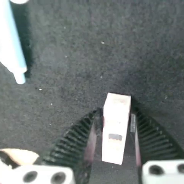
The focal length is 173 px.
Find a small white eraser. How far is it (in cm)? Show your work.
Pixel: (115, 130)
Edges: (103, 127), (127, 130)
Size in the image = √((127 − 103)² + (130 − 127)²) = 24 px
Real size ≈ 1.7 cm
Depth = focal length × real size ÷ size in the image = 173 × 1.7 ÷ 24 = 12.3 cm
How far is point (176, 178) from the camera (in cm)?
7.2
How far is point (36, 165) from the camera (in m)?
0.079
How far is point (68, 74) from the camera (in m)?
0.116
